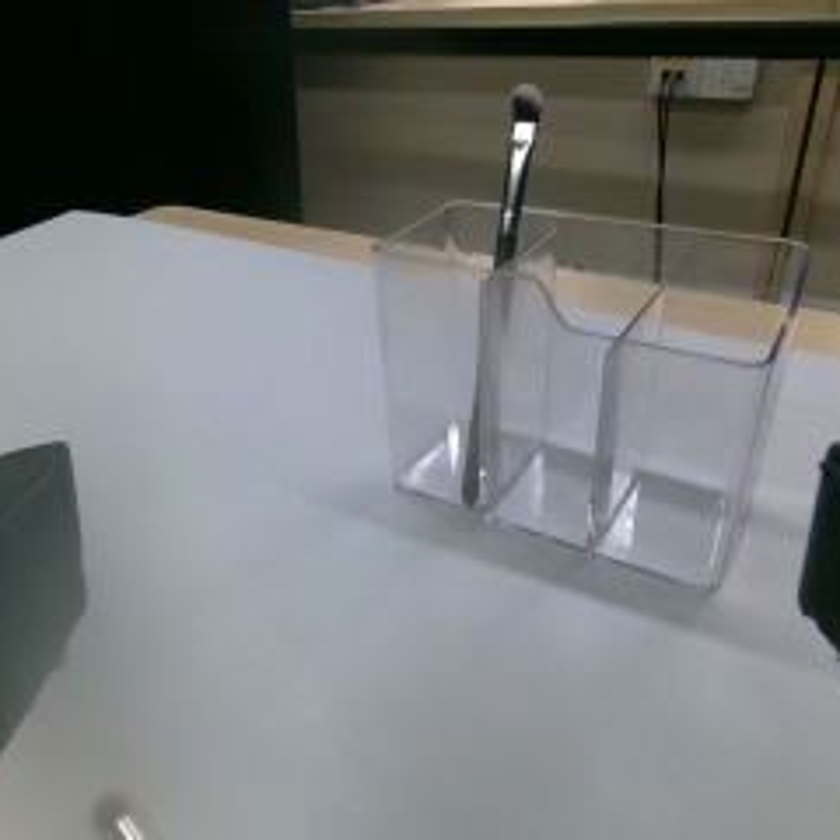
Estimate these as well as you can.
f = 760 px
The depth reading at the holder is 9.0in.
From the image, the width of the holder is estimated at 4.9in.
